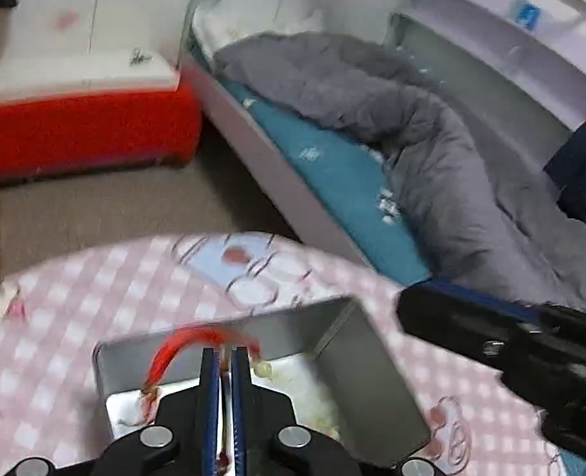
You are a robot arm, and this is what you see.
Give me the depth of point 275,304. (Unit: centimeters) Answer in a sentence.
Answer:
The camera is separated from point 275,304 by 27.8 cm.
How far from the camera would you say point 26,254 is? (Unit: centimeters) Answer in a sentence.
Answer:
In camera coordinates, point 26,254 has a depth of 99.8 cm.
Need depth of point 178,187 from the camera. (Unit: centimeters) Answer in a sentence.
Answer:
The camera is separated from point 178,187 by 144.6 cm.
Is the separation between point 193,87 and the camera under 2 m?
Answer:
Yes.
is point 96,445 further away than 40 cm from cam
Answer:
No.
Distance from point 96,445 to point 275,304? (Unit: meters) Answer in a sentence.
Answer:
distance from point 275,304 to point 96,445 is roughly 0.154 m
